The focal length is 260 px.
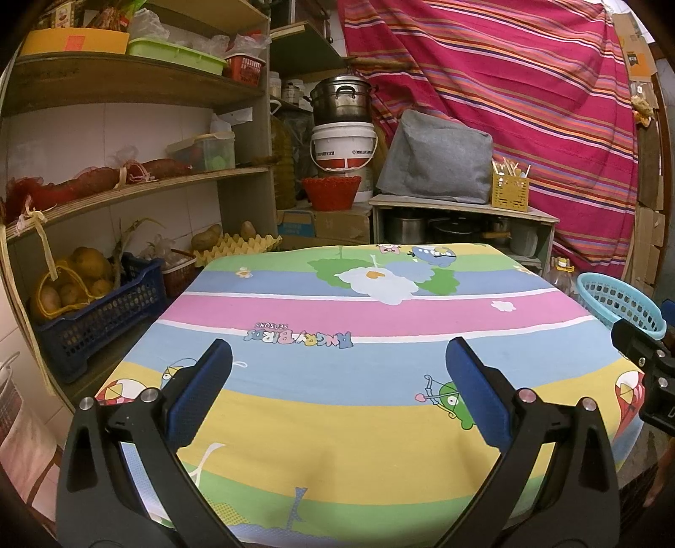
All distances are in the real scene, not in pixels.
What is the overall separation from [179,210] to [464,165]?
42.21 inches

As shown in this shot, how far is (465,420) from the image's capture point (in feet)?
0.595

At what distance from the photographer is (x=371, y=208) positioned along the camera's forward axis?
0.985 meters

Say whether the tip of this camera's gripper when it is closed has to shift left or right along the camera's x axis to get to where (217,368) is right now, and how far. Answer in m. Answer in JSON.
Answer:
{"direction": "left", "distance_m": 0.047}

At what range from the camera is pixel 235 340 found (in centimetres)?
31.2

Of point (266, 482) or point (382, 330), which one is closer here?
point (266, 482)

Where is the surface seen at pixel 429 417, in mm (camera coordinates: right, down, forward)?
(81, 131, 192)

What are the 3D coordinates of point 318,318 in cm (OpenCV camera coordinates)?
(-2.6, 7.0, 35.9)

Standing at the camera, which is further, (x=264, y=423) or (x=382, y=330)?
(x=382, y=330)

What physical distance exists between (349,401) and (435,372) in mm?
94

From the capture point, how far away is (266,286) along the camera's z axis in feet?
1.509

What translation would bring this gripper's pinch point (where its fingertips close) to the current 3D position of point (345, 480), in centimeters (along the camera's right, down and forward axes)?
(0.6, 12.0, 1.3)

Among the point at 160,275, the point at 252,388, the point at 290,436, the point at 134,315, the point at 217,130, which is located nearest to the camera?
the point at 290,436

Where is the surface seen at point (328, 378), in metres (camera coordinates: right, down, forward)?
(-0.009, 0.112, 0.249)

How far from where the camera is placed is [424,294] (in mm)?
404

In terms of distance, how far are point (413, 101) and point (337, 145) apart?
18.53 inches

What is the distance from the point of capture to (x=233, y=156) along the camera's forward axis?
2.478 feet

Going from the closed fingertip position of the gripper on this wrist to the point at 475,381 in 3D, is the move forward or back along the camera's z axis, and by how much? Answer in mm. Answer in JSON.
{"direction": "back", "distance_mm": 51}

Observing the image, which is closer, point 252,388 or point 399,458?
point 399,458

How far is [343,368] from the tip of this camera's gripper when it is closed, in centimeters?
15.1

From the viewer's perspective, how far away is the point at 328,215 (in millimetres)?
905

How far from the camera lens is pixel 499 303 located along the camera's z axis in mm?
355

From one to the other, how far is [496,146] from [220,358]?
1372 mm

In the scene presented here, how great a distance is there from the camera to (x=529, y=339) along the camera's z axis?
261 mm

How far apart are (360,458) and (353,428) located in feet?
0.103

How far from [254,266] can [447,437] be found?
0.495m

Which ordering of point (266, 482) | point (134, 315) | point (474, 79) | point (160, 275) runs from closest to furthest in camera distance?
point (266, 482) → point (134, 315) → point (160, 275) → point (474, 79)
